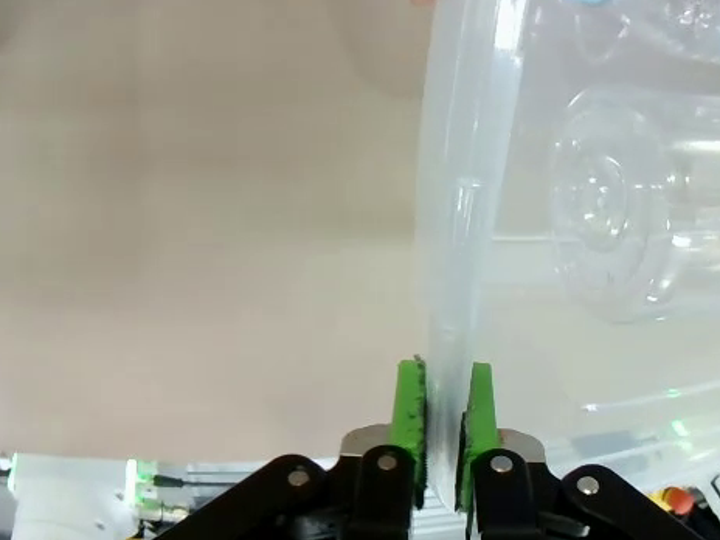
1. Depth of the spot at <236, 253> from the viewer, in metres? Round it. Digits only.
0.30
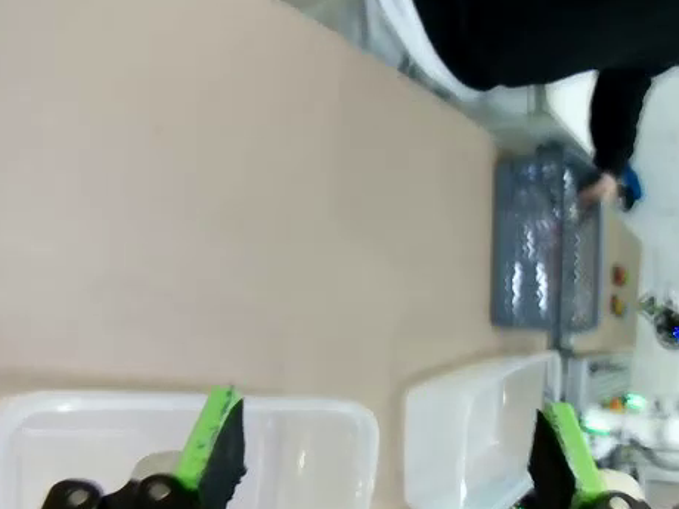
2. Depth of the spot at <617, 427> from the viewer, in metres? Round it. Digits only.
1.76
